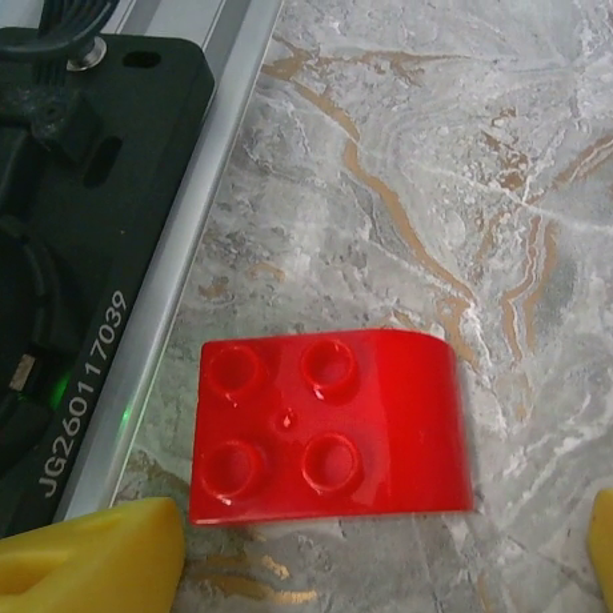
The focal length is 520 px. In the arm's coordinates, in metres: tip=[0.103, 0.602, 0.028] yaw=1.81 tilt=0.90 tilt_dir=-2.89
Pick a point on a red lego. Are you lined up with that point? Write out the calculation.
Red lego: at (328, 427)
Spot straight below the gripper: (386, 517)
Offset right in the image ≈ -0.009 m
Offset up in the image ≈ 0.013 m
Image right, in the arm's axes = (cos(yaw), sin(yaw)) = (cos(1.81), sin(1.81)) = (-0.237, 0.972)
Image up, in the arm's axes = (-sin(yaw), cos(yaw)) = (-0.972, -0.237)
Move = offset right · image right + offset up · image up = -0.009 · (-0.237, 0.972) + 0.013 · (-0.972, -0.237) = (-0.011, -0.012) m
Goal = tip + move = (0.103, 0.602) + (-0.011, -0.012) = (0.092, 0.590) m
Length of the move = √((-0.011)² + (-0.012)²) = 0.016 m
Lined up (within 0.02 m)? 0.016 < 0.02, so yes
